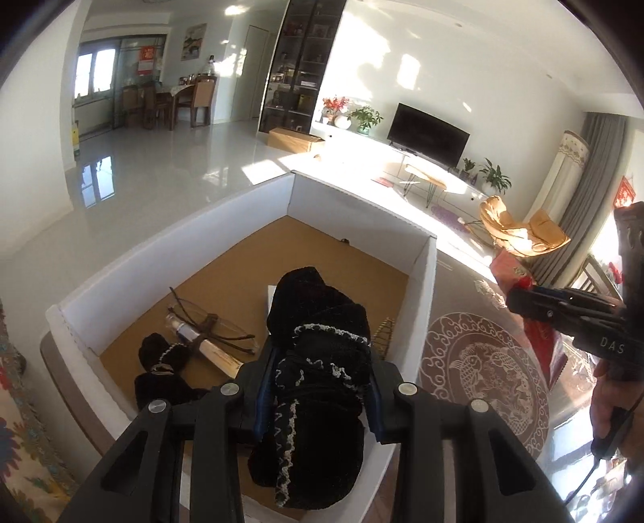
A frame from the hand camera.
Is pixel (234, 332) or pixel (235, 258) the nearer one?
Pixel (234, 332).
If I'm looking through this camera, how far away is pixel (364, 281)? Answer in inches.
16.7 inches.
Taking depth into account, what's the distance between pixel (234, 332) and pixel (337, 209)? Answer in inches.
11.8 inches.
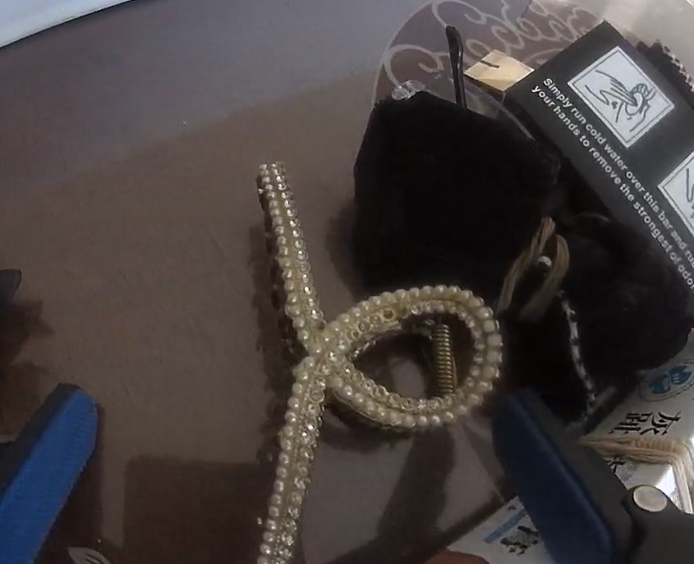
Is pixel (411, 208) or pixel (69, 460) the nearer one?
Pixel (69, 460).
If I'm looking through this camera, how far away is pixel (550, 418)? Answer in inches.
4.0 inches.
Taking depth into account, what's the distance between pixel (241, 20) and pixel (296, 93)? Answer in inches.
1.9 inches.
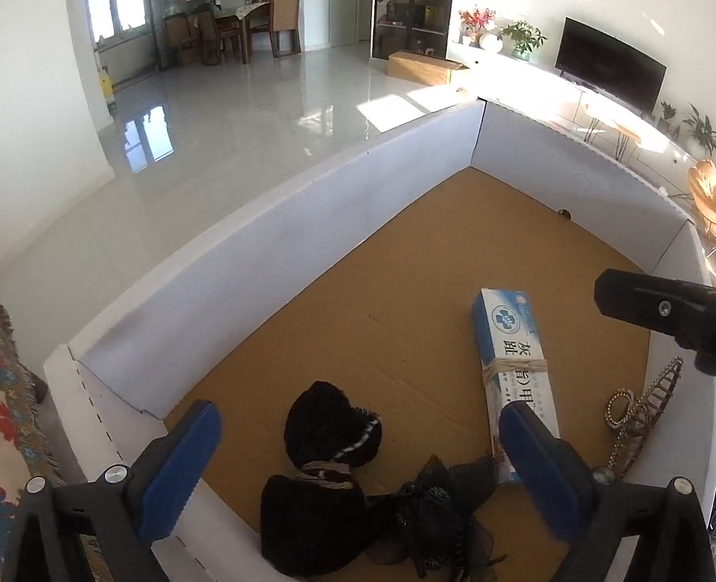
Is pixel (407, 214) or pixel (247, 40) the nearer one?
Pixel (407, 214).
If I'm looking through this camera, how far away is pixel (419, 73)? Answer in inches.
91.6 inches.
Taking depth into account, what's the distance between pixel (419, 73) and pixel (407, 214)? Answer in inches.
105.7 inches.
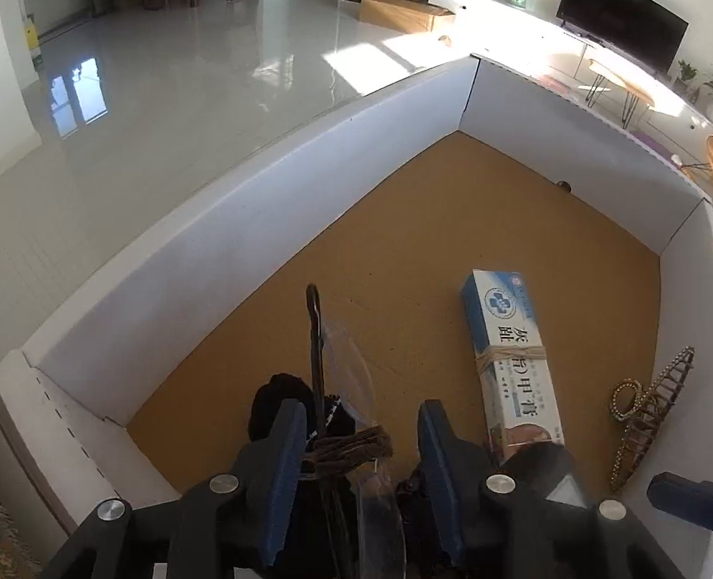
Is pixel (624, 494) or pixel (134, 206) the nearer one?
Pixel (624, 494).
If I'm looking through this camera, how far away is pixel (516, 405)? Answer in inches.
8.2 inches.
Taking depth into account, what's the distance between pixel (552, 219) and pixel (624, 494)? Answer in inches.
10.3 inches.
